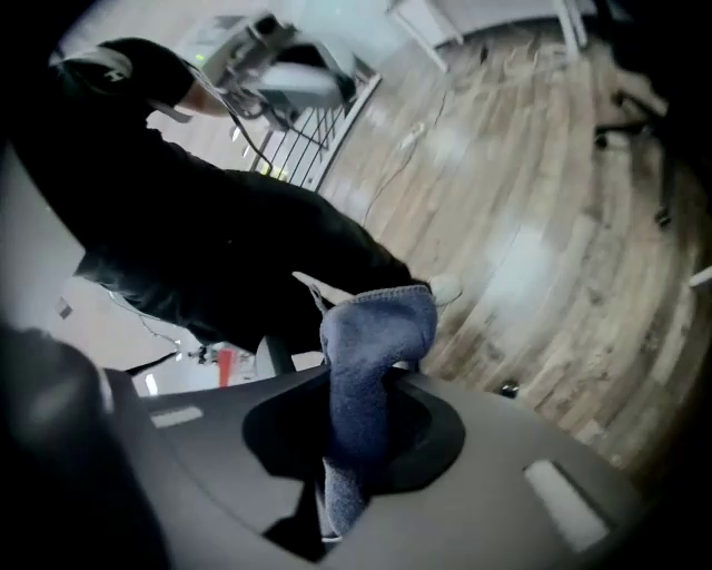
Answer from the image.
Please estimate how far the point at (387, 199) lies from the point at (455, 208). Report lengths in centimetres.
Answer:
53.2 centimetres.
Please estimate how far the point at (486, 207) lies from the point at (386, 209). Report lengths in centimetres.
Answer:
65.1 centimetres.
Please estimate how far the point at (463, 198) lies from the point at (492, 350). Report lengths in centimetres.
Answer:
67.7 centimetres.
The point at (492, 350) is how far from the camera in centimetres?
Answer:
49.9 centimetres.
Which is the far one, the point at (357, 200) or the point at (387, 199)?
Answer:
The point at (357, 200).
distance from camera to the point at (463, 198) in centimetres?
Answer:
67.9 centimetres.
